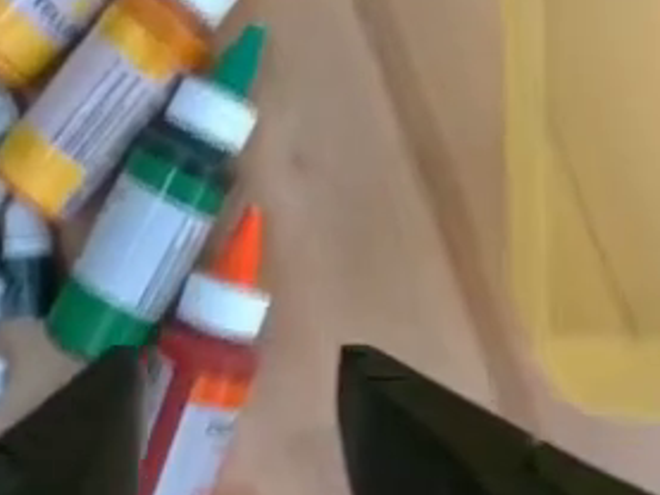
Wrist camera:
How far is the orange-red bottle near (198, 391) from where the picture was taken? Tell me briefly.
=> Roughly 23.8 centimetres from the viewpoint.
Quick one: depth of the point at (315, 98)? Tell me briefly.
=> Depth: 26.5 centimetres.
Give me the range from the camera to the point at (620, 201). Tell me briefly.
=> About 26.5 centimetres from the camera.
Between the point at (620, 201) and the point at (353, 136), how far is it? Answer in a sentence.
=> I get 8.6 centimetres.
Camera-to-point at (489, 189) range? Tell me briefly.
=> 26.6 centimetres or so.
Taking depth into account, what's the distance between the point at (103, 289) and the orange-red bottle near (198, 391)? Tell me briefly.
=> Around 4.4 centimetres, point to point.
